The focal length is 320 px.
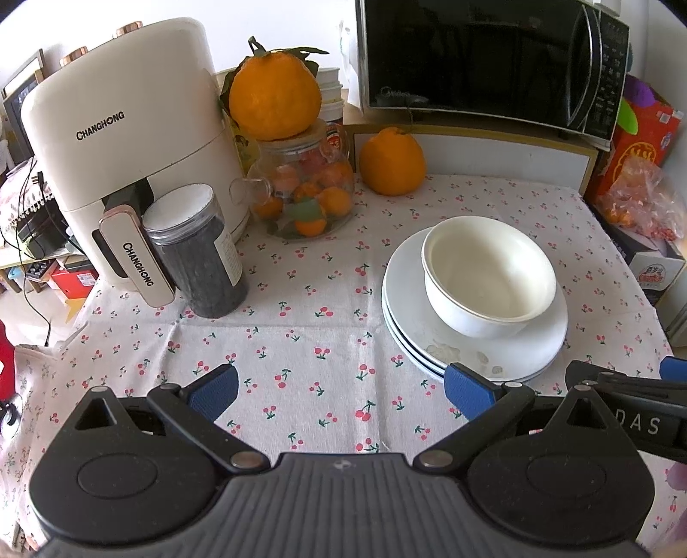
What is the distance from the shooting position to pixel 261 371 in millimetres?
269

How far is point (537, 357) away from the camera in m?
0.221

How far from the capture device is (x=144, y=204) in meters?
0.254

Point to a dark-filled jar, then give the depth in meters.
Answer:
[198, 253], 0.257 meters

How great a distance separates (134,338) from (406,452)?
29.9 centimetres

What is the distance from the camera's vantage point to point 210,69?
10.53 inches

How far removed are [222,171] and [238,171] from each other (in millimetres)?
32

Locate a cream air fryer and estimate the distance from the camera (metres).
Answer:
[125, 150], 0.224 metres

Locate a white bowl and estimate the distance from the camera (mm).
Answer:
[489,275], 268 mm

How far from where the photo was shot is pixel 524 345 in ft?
0.784

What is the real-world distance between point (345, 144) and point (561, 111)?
0.359 m

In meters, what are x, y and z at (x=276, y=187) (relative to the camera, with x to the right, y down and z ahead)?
(-0.072, -0.117, 0.341)

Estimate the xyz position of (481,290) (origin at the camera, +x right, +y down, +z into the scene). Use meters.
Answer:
(0.123, -0.001, 0.263)

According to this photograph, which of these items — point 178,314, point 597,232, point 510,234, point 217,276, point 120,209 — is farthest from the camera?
point 597,232

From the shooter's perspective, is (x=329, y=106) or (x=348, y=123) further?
(x=348, y=123)

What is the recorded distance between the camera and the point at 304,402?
248 mm

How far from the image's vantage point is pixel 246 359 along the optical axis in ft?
0.910

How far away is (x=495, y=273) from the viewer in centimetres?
26.8

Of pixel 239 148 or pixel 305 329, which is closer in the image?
pixel 305 329

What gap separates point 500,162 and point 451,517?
1.883ft
